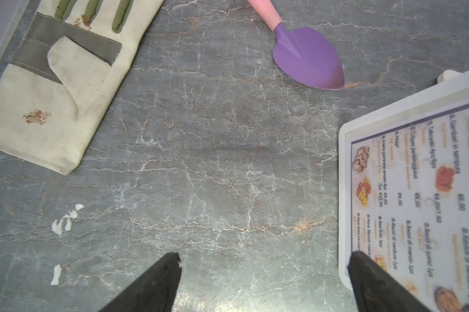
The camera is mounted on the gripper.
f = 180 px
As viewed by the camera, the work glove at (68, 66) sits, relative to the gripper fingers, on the left.
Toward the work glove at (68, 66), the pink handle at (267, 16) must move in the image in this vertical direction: down.
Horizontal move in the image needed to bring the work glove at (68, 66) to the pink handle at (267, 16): right.
